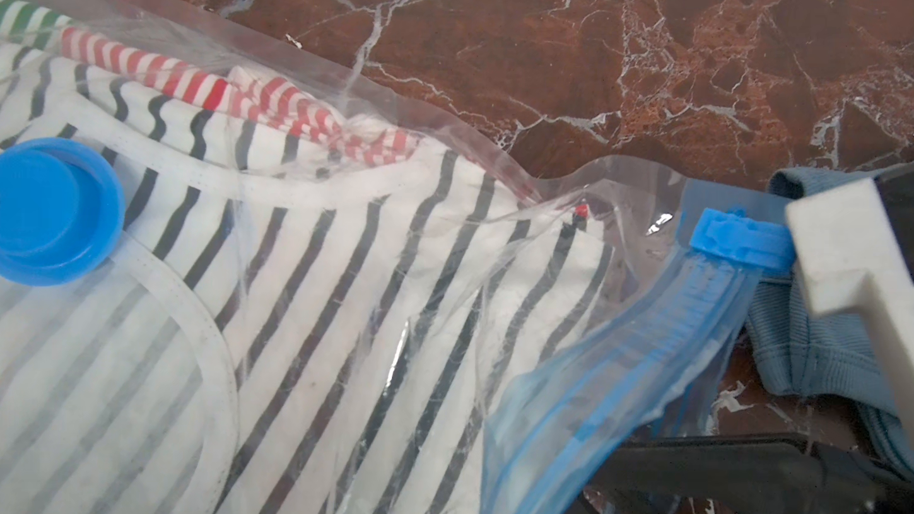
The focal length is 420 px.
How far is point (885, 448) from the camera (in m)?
0.200
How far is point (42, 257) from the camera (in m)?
0.155
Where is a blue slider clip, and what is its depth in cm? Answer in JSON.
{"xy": [757, 243], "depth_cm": 13.8}
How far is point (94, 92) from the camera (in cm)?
19.6
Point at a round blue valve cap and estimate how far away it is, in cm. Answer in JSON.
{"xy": [46, 196], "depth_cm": 15.6}
